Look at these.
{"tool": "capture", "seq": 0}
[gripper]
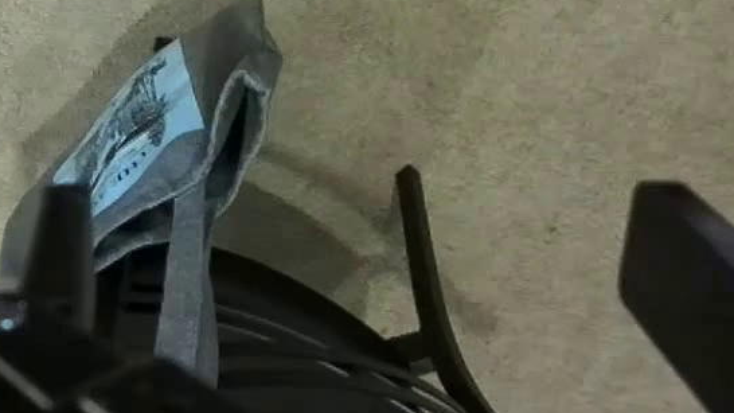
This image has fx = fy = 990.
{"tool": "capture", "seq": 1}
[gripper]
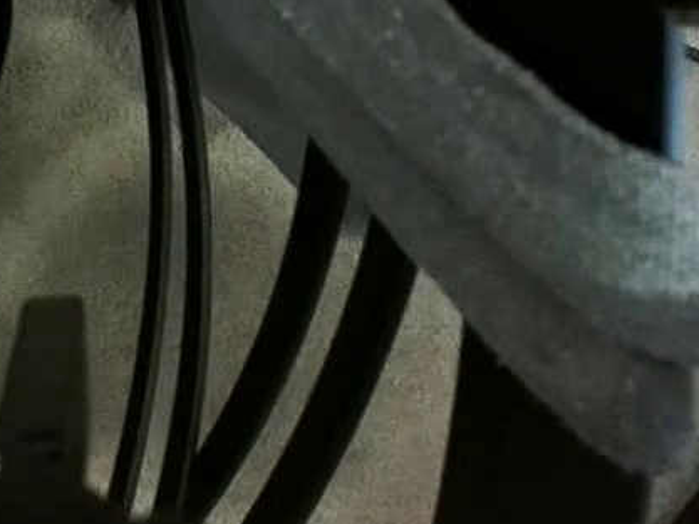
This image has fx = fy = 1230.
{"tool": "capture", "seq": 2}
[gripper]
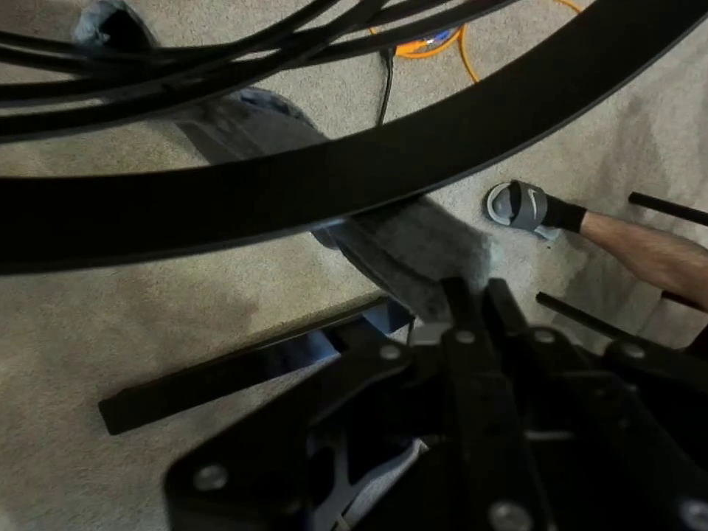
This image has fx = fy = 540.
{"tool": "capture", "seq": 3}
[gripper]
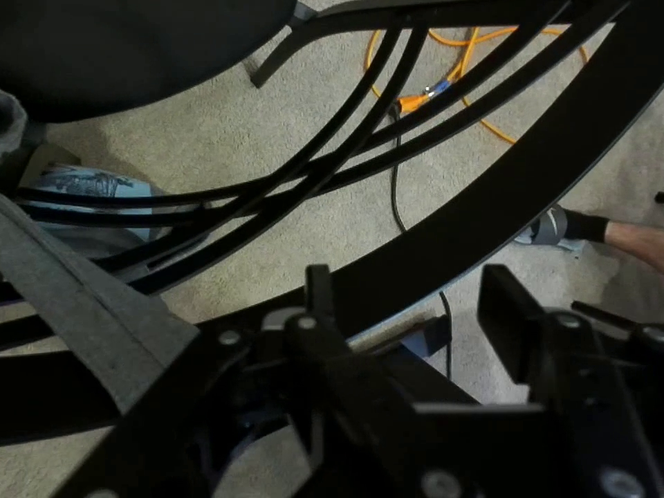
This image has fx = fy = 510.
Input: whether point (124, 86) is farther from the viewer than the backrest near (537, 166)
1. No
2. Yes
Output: 2. Yes
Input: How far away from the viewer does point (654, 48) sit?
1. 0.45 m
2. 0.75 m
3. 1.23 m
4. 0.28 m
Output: 4. 0.28 m
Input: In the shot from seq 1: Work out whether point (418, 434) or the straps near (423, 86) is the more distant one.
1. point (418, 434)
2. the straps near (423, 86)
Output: 1. point (418, 434)
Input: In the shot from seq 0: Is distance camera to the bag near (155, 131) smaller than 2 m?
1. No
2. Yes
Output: 2. Yes
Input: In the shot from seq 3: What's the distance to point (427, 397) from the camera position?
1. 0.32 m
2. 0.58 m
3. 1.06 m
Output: 3. 1.06 m
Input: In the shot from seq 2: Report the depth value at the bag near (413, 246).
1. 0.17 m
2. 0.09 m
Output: 1. 0.17 m
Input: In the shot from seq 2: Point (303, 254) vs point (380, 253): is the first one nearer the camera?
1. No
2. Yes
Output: 1. No
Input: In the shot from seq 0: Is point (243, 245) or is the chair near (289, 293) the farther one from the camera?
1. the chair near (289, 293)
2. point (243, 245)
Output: 2. point (243, 245)
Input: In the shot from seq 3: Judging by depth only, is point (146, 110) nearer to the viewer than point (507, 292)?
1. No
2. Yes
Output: 1. No
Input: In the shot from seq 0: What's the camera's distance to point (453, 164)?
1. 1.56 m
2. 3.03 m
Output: 1. 1.56 m
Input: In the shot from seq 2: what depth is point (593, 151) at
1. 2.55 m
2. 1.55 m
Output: 2. 1.55 m
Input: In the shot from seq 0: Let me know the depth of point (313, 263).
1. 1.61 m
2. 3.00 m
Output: 1. 1.61 m
